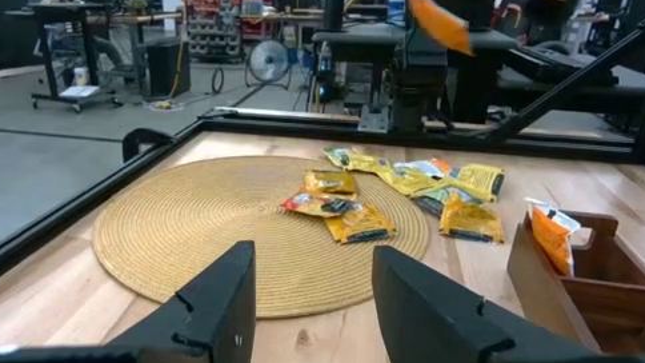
<question>What distance is the brown tray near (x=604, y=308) from the camera at?</question>
<answer>Approximately 31.5 cm</answer>
<question>Distance and direction, both horizontal and vertical, from the gripper's aim to the brown tray?</question>
<answer>Right 22.7 cm, down 13.6 cm</answer>
